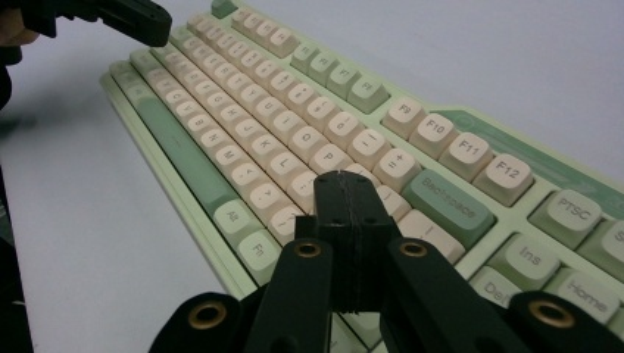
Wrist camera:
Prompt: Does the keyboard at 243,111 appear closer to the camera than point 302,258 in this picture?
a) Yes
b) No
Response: b) No

